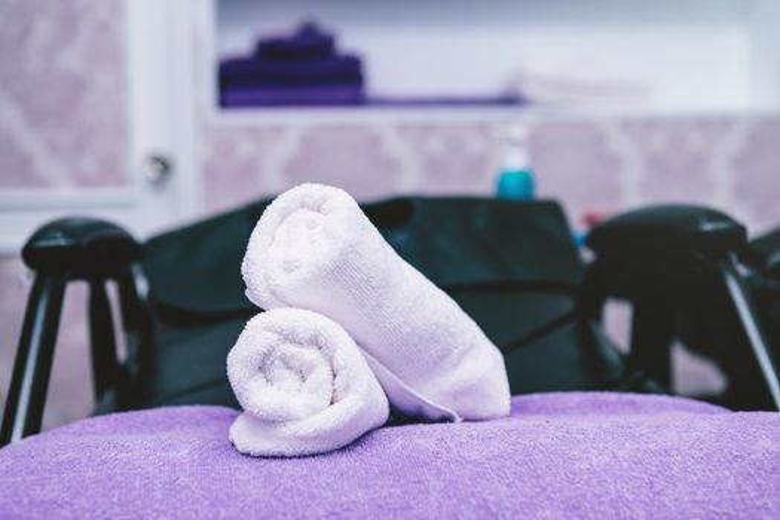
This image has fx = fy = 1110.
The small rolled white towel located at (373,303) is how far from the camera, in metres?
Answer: The small rolled white towel located at (373,303) sits about 0.785 metres away.
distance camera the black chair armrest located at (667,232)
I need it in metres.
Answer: Maybe 0.977 metres.
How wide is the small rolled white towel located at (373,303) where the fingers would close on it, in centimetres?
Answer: Roughly 8.5 centimetres.
